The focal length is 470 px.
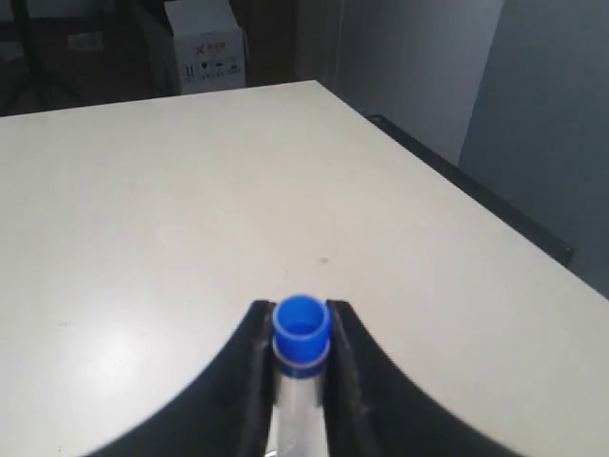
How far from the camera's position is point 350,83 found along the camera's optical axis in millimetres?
1365

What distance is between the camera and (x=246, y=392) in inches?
2.98

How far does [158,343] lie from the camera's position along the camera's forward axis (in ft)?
1.119

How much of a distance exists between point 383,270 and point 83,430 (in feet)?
0.832

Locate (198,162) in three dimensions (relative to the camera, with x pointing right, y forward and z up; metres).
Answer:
(-0.125, 0.559, 0.055)

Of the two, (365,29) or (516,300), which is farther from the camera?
(365,29)

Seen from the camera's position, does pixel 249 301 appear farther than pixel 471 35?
No

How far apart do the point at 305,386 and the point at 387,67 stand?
1167mm

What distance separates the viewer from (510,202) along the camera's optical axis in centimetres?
88.3

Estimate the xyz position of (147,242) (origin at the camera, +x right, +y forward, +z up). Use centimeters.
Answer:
(-14.4, 43.4, -3.1)

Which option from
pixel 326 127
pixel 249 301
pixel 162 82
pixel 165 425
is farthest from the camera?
pixel 162 82

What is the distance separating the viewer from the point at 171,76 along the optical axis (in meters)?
1.523

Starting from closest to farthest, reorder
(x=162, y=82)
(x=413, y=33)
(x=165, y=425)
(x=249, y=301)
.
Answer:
(x=165, y=425), (x=249, y=301), (x=413, y=33), (x=162, y=82)

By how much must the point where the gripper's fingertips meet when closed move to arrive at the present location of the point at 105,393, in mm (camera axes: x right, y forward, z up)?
(-128, 186, -88)

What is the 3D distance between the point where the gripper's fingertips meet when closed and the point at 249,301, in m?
0.265

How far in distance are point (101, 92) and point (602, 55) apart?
1479 millimetres

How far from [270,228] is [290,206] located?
43 millimetres

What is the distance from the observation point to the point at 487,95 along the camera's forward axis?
0.876 metres

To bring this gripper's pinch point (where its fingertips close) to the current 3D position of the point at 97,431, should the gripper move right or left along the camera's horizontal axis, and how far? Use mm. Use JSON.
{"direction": "left", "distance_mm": 123}

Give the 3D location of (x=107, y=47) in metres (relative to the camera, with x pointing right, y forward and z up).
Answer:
(-0.713, 1.717, 0.586)

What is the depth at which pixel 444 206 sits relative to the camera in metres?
0.505

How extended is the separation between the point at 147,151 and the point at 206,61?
99.1 cm

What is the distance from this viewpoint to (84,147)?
57.8cm

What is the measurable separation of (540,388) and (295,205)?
273mm

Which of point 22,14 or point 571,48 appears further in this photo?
point 22,14

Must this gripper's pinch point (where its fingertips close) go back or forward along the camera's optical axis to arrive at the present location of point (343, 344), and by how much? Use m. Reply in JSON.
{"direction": "back", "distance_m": 0.028}

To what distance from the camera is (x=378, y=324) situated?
364mm
